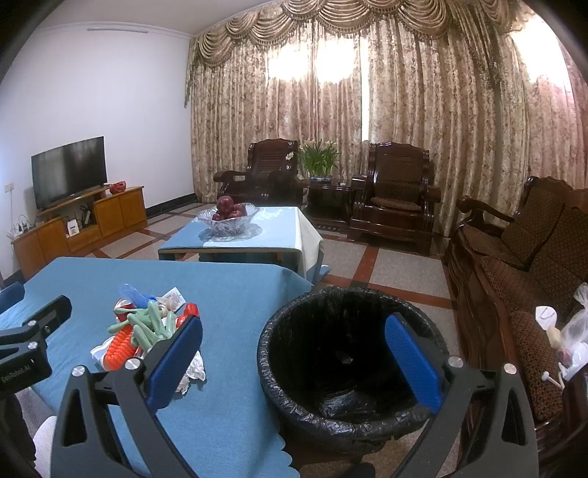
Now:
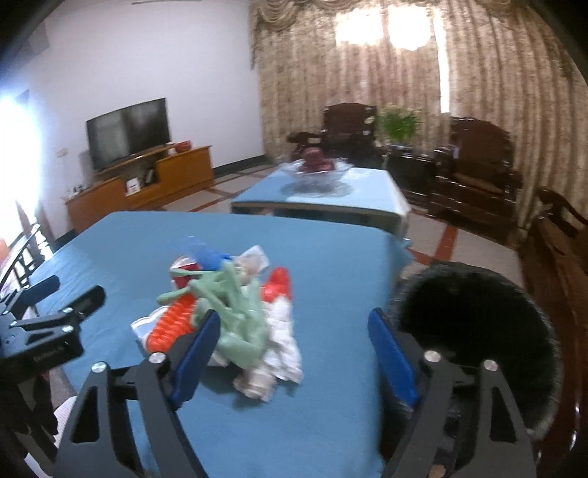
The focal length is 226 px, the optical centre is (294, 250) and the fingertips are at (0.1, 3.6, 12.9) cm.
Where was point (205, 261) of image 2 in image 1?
[137, 302]
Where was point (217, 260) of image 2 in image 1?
[146, 301]
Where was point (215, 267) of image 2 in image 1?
[144, 306]
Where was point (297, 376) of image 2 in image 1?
[201, 376]
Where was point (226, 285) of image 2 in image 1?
[151, 317]
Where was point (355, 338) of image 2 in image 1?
[245, 351]
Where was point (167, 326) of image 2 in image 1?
[116, 347]
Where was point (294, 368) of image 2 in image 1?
[199, 370]
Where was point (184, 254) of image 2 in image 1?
[122, 298]
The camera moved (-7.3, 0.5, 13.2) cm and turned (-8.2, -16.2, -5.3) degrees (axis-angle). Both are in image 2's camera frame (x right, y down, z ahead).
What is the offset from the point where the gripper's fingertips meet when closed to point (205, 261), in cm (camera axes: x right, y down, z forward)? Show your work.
In image 1: (137, 302)
Lens distortion: too large to triangulate
Depth by eye ≈ 32.4 cm
Right of the camera ≈ -13.5 cm
Down from the camera ≈ 1.8 cm
Offset = (right, down, depth) − fingertips = (-13.5, 1.8, 32.4) − (0.1, 3.6, 12.9) = (-13.6, -1.8, 19.5) cm
Between the fingers? no
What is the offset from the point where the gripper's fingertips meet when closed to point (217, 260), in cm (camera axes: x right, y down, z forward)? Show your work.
In image 1: (146, 301)
Lens distortion: too large to triangulate
Depth by eye ≈ 33.6 cm
Right of the camera ≈ -11.9 cm
Down from the camera ≈ 1.5 cm
Offset = (right, down, depth) − fingertips = (-11.9, 1.5, 33.6) − (0.1, 3.6, 12.9) = (-12.0, -2.1, 20.7) cm
Between the fingers? no
